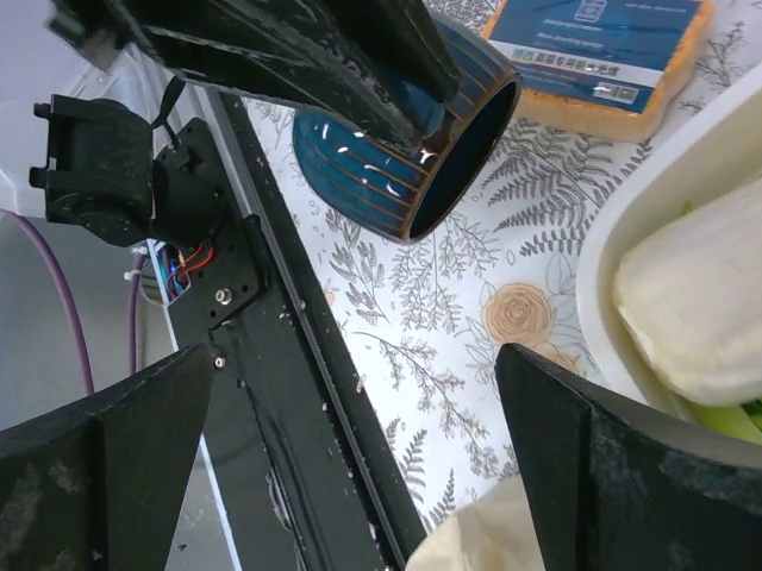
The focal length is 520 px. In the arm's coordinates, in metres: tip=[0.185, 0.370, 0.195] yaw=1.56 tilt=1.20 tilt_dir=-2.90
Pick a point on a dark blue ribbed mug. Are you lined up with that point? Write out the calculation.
Dark blue ribbed mug: pixel (394, 190)
Spot straight below the gripper: (524, 387)
Error right in the picture ≈ 0.003 m
Error up in the picture ≈ 0.059 m
Picture right, in the arm's axes = (cos(yaw), sin(yaw)) = (cos(1.56), sin(1.56)) = (0.011, 1.000)
Picture up, in the arm's axes = (-sin(yaw), cos(yaw)) = (-1.000, 0.011)
Move = error right × picture right + error up × picture up = 0.003 × (0.011, 1.000) + 0.059 × (-1.000, 0.011) = (-0.059, 0.004) m
New position = tip + move = (0.185, 0.370) + (-0.059, 0.004) = (0.126, 0.374) m
Length of the move = √((-0.059)² + 0.004²) = 0.059 m
Lined up (within 0.02 m)? 0.059 ≥ 0.02, so no
